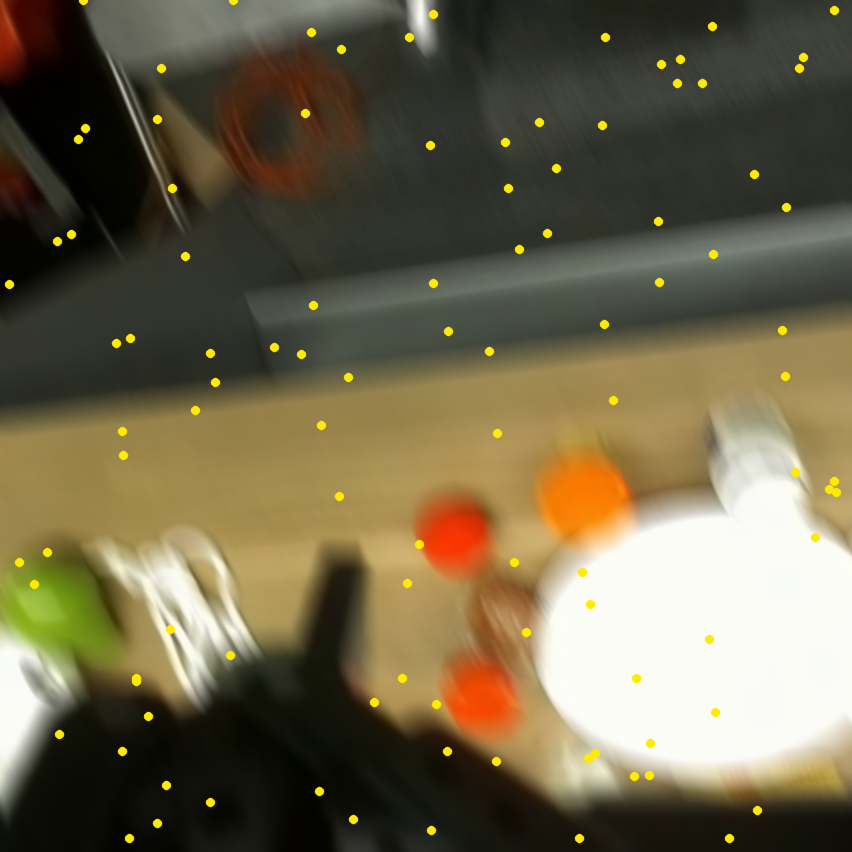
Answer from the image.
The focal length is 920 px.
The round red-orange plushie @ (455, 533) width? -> Approx. 4.6 cm
